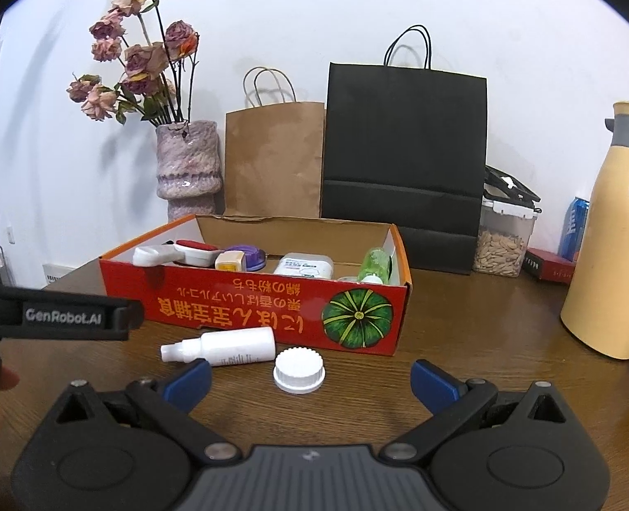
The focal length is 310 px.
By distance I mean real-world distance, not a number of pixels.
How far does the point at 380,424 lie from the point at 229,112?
24.21 inches

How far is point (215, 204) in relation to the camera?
62.1cm

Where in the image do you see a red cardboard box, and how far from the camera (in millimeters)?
(245, 309), 262 millimeters

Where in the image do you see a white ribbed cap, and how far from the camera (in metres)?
(299, 370), 0.213 metres

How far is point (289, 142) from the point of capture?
505 mm

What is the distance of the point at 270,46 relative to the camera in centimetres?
51.0

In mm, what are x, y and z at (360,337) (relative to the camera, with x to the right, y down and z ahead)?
(39, 69, 251)

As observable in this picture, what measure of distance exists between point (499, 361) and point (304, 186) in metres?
0.396

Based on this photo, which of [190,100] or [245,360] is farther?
[190,100]

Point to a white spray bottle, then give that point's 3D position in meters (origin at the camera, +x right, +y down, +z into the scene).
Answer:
(225, 345), at (-0.070, 0.069, 0.225)

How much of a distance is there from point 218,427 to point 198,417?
0.059 feet

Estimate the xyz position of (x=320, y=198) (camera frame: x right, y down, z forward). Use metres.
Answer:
(0.009, -0.096, 0.512)

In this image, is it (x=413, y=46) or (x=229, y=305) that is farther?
(x=413, y=46)

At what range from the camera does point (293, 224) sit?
0.463 meters

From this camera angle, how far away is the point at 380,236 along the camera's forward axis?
442mm

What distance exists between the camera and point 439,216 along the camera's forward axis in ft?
1.440

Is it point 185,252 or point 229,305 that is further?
point 185,252

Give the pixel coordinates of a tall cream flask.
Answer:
(607, 260)

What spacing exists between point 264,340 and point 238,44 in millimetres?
603

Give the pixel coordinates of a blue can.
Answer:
(573,226)

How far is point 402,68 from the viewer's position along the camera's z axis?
1.292ft

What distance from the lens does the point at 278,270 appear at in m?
0.326
